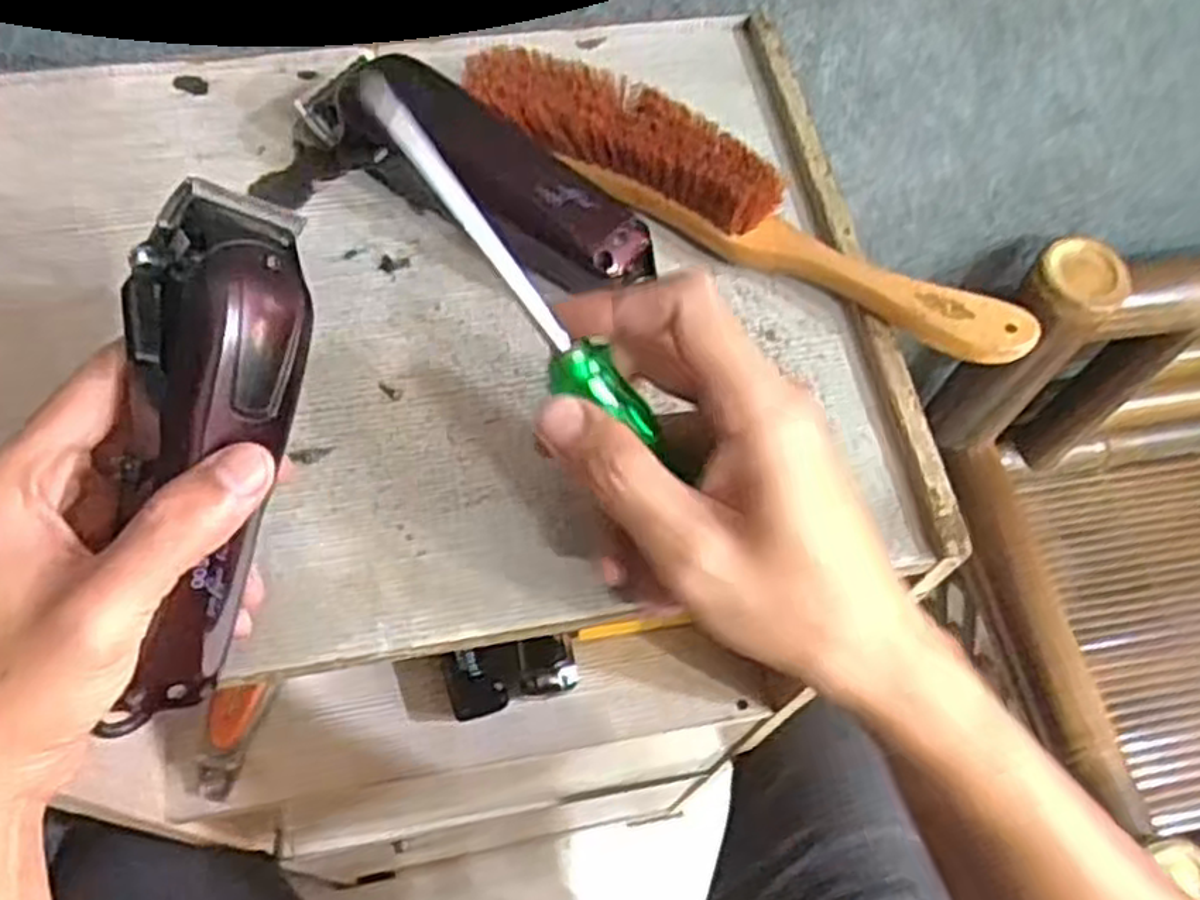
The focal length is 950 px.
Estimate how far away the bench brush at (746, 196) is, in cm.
41.0
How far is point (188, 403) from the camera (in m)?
0.281
